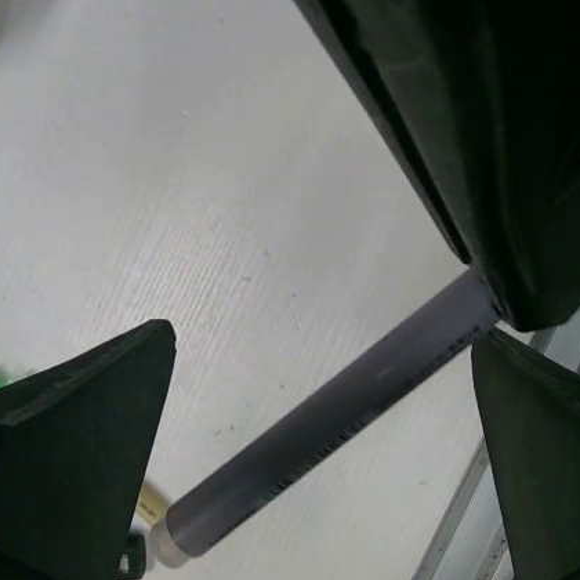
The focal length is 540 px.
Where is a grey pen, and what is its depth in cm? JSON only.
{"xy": [423, 343], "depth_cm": 10.0}
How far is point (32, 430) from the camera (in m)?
0.082
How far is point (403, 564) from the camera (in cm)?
28.5
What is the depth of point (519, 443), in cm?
10.9
